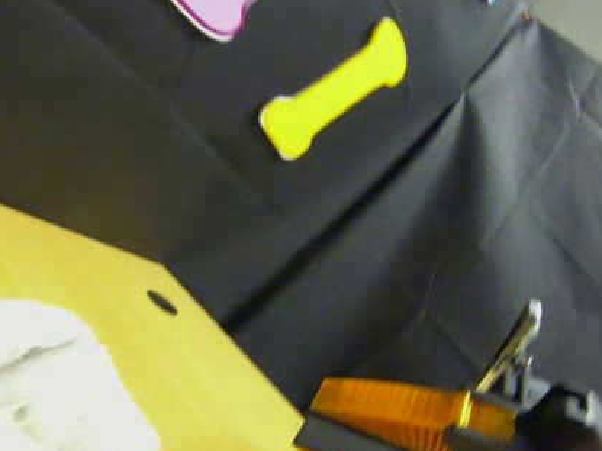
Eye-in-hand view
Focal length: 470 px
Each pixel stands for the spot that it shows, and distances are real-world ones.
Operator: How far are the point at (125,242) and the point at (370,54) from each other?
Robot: Roughly 18.9 inches in a straight line.
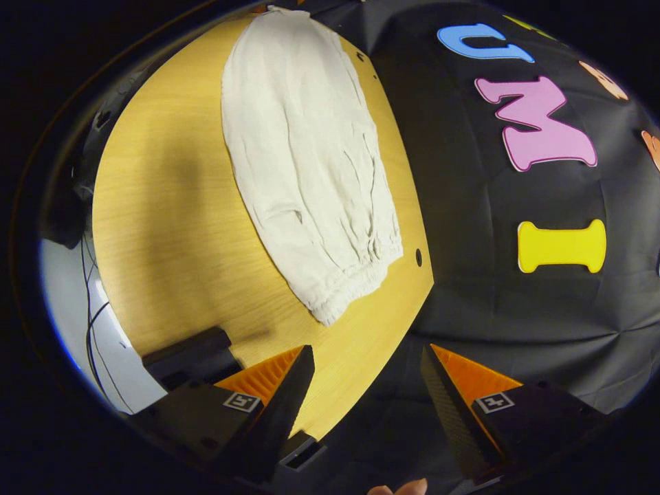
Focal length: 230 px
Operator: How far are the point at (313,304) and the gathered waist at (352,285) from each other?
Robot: Roughly 2.9 inches in a straight line.
